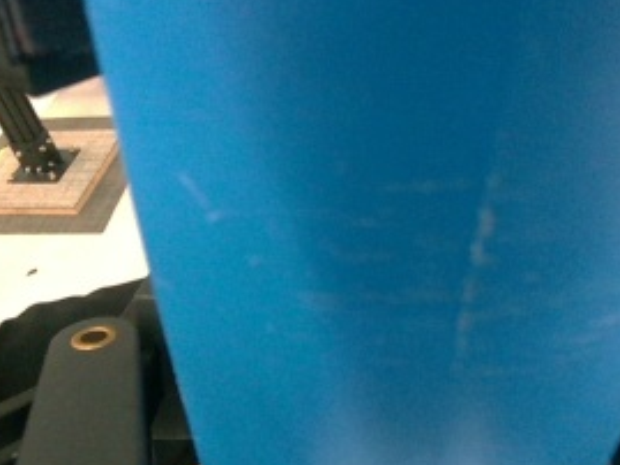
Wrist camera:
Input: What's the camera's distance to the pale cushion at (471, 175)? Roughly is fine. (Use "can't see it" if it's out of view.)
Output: can't see it
Input: Where in the image do you see a blue wall, and how far from the camera (in centimeters)? (Use "can't see it" if it's out of view.)
Output: (418, 206), 4 cm
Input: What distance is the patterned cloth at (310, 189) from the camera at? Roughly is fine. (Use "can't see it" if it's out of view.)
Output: can't see it
